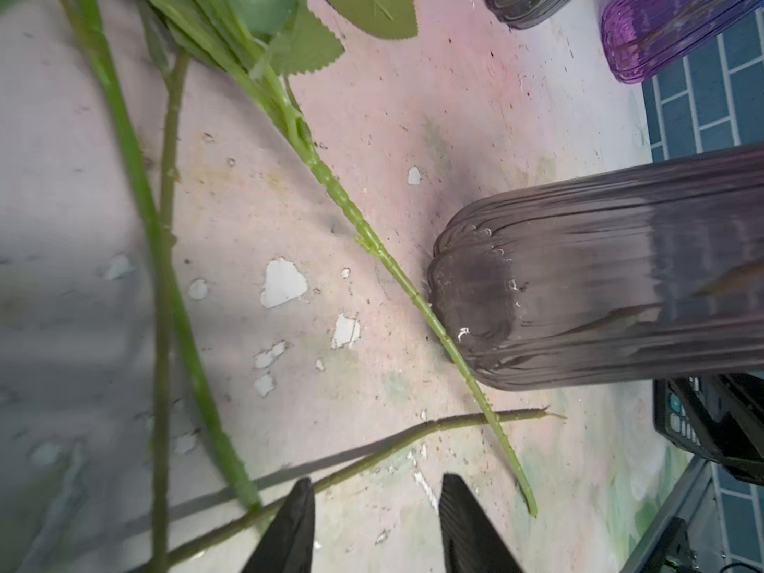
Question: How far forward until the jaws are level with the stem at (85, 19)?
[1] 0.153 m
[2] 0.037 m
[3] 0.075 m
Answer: 3

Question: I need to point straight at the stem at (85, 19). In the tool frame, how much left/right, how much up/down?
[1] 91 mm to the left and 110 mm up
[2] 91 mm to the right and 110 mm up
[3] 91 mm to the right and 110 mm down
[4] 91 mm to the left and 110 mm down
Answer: 1

